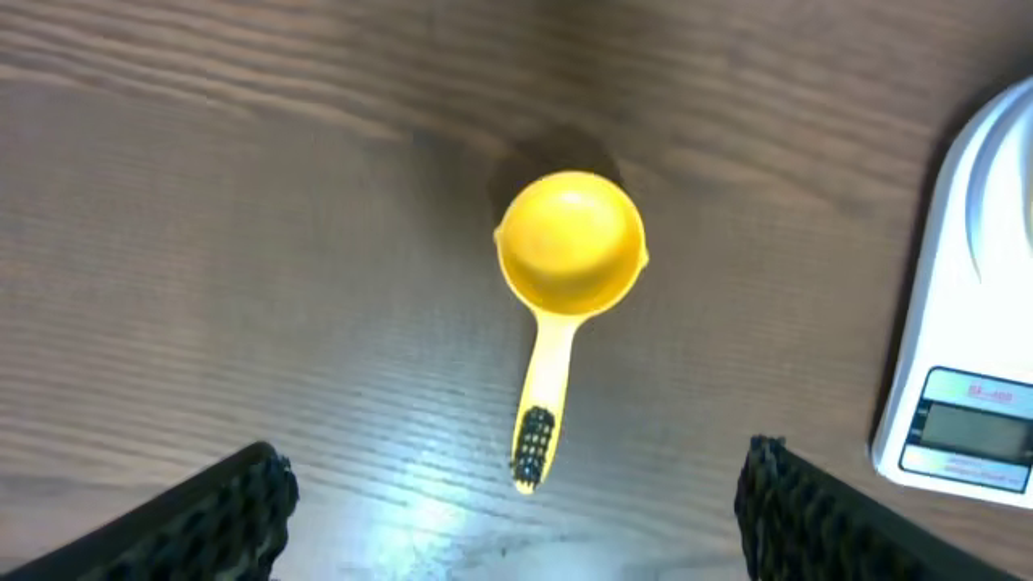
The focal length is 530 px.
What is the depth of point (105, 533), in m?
0.065
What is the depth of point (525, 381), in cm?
26.2
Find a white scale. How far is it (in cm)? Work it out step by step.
Pixel: (953, 444)
Endpoints: (952, 144), (952, 493)
Span in pixels = 493 - 144 = 349 px
Actual span ≈ 17.2 cm
Depth = focal length * actual span / span in pixels = 530 * 17.2 / 349 = 26.1 cm
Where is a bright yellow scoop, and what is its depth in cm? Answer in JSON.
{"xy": [568, 234], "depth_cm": 25.1}
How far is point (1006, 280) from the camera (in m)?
0.240
